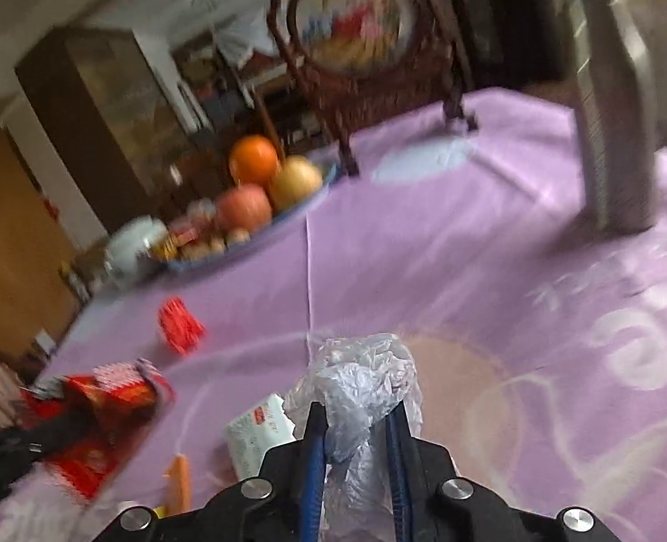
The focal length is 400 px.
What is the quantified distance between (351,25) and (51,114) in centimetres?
244.3

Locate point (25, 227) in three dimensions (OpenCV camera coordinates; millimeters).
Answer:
(-1931, -334, 1925)

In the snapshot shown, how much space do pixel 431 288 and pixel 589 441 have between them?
174 mm

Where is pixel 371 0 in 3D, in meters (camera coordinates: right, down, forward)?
(0.051, -0.427, 0.515)

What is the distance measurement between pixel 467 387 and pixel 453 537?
0.164m

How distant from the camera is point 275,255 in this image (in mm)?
479

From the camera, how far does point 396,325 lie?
28.5cm

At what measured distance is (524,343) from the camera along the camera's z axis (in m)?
0.218

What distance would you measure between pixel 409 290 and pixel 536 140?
12.39 inches

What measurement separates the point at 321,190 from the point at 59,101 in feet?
8.025

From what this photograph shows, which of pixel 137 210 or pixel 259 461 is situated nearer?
pixel 259 461

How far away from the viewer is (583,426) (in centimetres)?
15.7

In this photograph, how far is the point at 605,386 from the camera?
0.550ft

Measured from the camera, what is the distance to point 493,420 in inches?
7.36

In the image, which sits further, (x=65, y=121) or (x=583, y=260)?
(x=65, y=121)

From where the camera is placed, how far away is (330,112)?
596 mm

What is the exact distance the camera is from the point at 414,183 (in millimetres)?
485

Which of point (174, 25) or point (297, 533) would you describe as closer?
point (297, 533)

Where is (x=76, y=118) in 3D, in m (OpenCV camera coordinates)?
(-1.635, -1.009, 2.009)

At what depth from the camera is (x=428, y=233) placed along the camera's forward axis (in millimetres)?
373

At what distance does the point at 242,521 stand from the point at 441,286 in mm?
260

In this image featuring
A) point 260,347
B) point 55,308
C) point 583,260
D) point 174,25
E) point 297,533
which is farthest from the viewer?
point 174,25

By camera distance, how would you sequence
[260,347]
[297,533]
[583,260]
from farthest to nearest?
[260,347] → [583,260] → [297,533]
